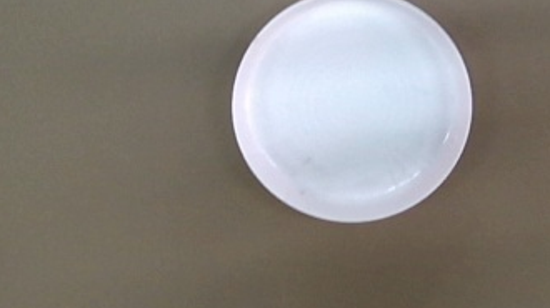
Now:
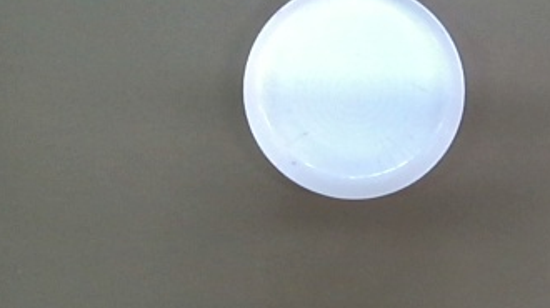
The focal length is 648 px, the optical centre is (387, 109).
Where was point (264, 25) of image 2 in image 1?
[243, 54]
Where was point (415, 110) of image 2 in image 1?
[421, 115]
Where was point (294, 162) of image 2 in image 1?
[302, 192]
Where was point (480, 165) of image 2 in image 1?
[499, 160]
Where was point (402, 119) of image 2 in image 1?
[408, 126]
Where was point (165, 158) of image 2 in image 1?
[166, 211]
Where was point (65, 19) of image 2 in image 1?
[29, 84]
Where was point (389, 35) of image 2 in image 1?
[379, 41]
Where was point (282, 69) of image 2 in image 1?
[271, 96]
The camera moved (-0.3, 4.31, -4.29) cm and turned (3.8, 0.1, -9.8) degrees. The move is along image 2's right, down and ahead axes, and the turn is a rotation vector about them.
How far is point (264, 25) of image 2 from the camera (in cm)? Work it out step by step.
In image 1: (243, 54)
Lens distortion: small
Without the rotation = (243, 54) rotated by (-3.8, -0.1, 9.8) degrees = (250, 73)
Parallax in y = 73 - 25 = 48 px
Pixels from centre = 73 - 109 = -36 px
Depth = (focal length · move down - pixels from centre · move ahead) / parallax = (648 · 4.31 - (-36) · (-4.29)) / 48 = (2792.88 - 154.44) / 48 = 2638.44 / 48 = 55.0 cm
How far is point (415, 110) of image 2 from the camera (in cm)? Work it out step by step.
In image 1: (421, 115)
Lens distortion: small
Without the rotation = (421, 115) rotated by (-3.8, -0.1, 9.8) degrees = (415, 163)
Parallax in y = 163 - 110 = 53 px
Pixels from centre = 163 - 109 = 54 px
Depth = (focal length · move down - pixels from centre · move ahead) / parallax = (648 · 4.31 - 54 · (-4.29)) / 53 = (2792.88 - (-231.66)) / 53 = 3024.54 / 53 = 57.1 cm
